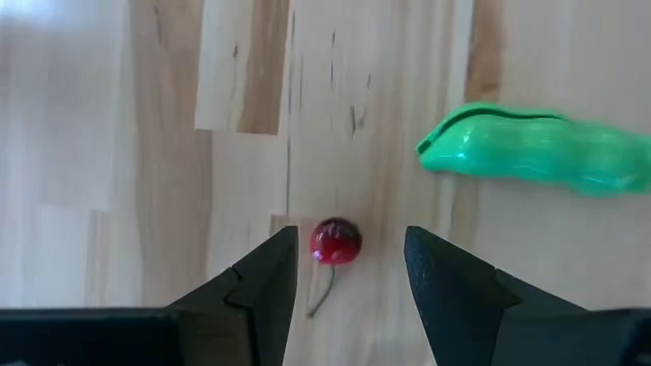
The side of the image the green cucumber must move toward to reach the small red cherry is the left.
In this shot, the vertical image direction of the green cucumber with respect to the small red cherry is up.
